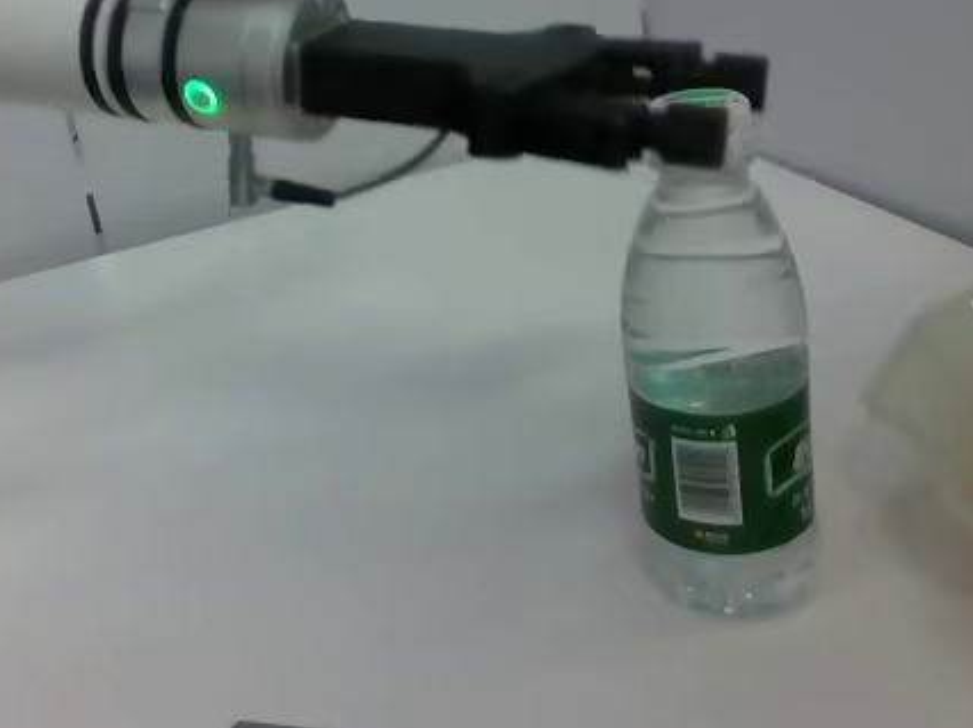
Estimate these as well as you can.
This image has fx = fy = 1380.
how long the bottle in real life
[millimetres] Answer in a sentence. Taking its longest dimension, the bottle measures about 180 mm.
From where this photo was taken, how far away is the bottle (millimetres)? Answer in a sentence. The photo places the bottle at a depth of 443 mm.
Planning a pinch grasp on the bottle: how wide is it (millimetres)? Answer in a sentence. A grasp on the bottle requires a jaw opening of about 58 mm.
